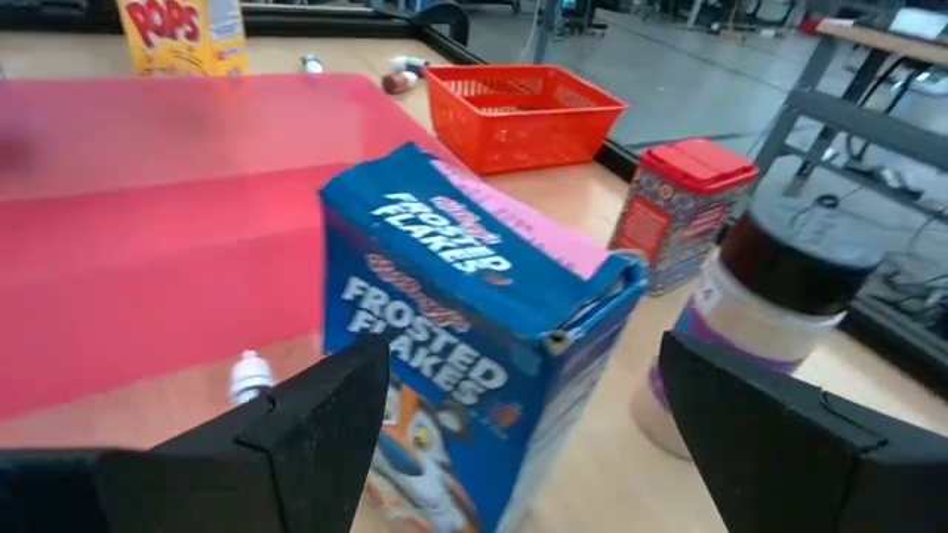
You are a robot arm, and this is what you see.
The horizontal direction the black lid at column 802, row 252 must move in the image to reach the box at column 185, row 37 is left.
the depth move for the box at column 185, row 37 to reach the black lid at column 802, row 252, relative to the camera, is closer
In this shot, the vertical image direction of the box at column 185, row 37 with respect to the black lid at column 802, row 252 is up.
